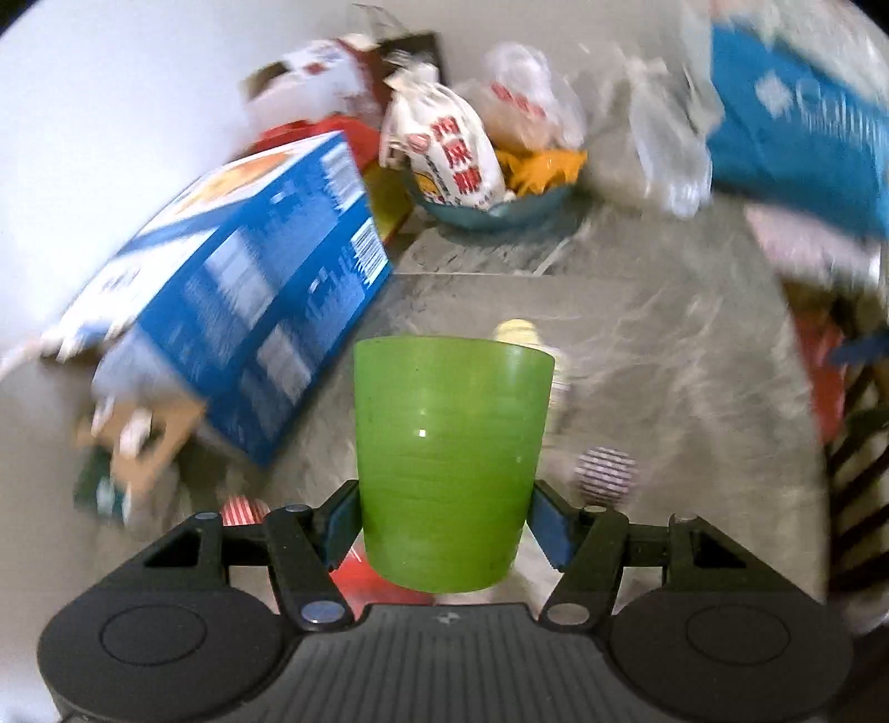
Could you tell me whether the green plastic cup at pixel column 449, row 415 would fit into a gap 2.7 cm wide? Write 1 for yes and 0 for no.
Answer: 0
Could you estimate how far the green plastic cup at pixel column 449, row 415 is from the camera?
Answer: 4.6 in
